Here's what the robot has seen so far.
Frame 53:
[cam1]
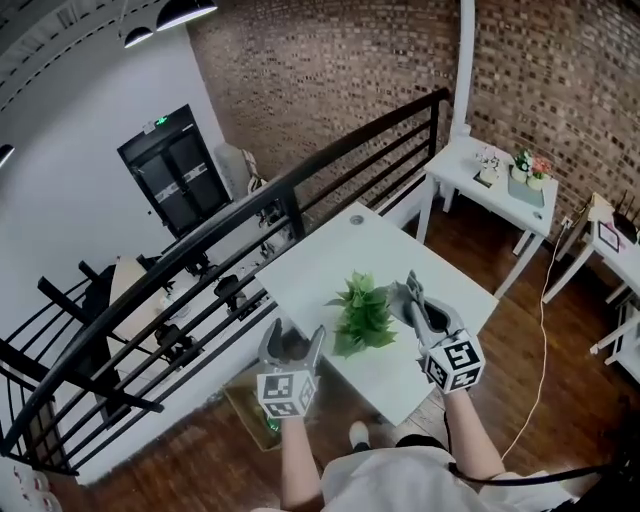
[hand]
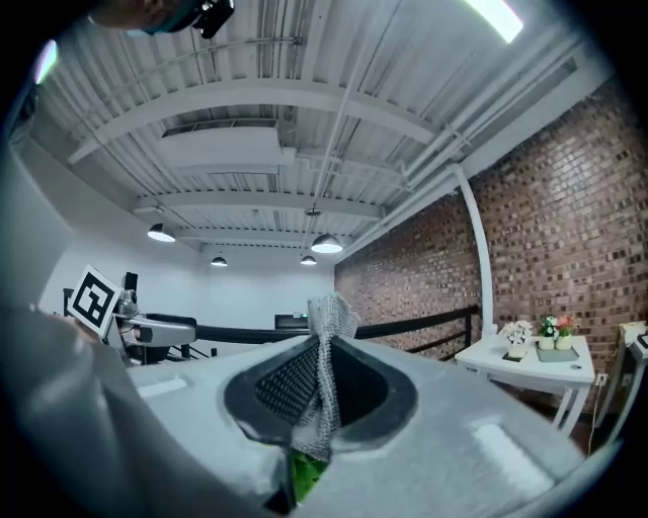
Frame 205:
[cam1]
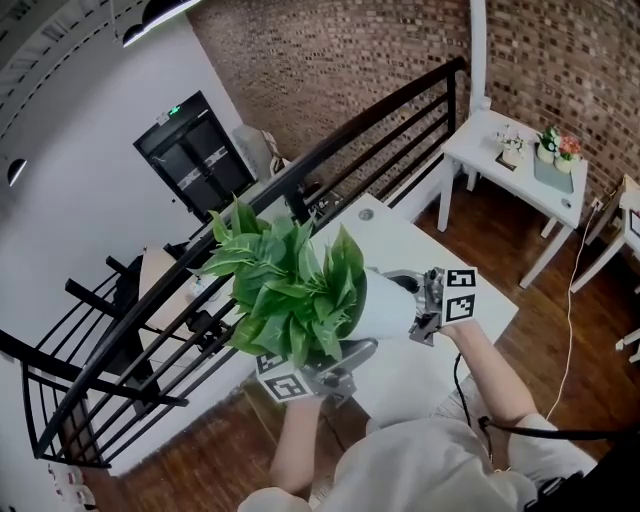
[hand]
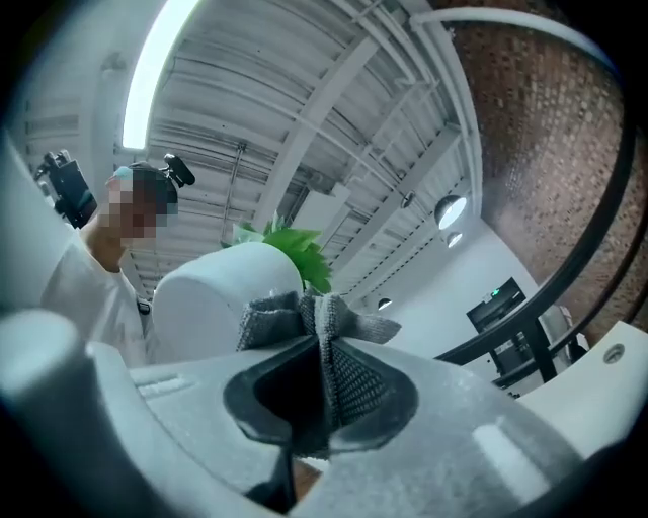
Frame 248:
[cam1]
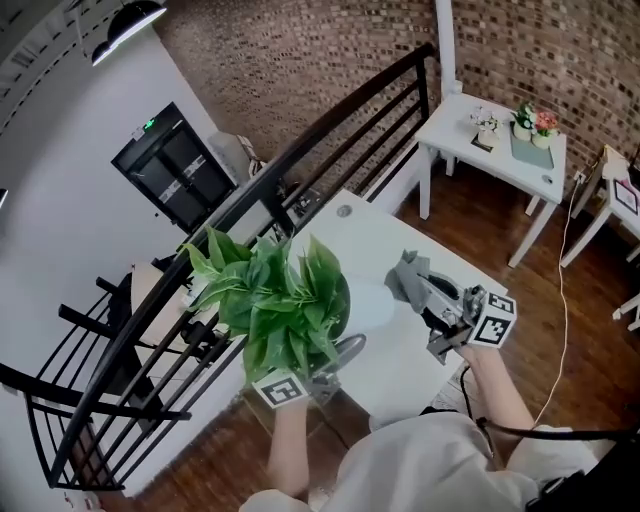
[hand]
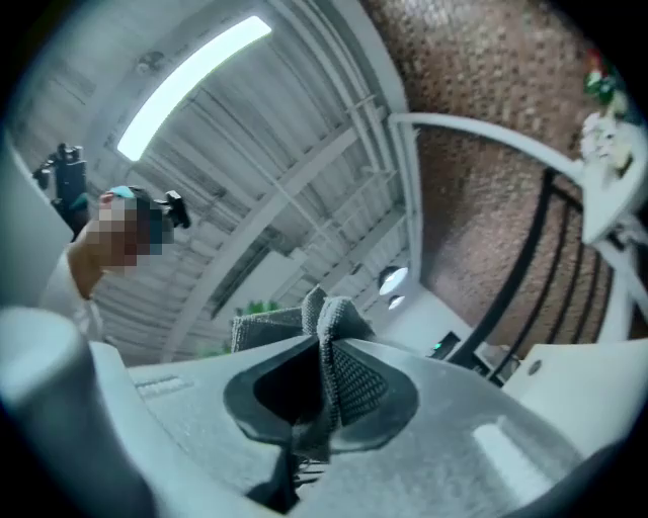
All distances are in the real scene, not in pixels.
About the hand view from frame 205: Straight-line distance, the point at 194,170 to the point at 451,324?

656 cm

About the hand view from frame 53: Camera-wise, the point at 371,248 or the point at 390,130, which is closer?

the point at 390,130

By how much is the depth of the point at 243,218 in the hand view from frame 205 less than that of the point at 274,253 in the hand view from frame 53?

349 cm

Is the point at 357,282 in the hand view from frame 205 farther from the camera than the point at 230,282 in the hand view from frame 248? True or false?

true

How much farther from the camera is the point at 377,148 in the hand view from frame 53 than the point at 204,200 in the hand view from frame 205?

29 cm

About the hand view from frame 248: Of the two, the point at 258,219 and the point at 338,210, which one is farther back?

the point at 338,210

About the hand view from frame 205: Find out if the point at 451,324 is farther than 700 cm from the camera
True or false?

false

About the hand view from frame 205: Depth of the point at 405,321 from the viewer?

490 cm

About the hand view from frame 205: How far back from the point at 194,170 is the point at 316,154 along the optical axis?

41 cm

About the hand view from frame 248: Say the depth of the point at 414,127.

126 cm

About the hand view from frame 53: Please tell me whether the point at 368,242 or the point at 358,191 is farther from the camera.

the point at 368,242

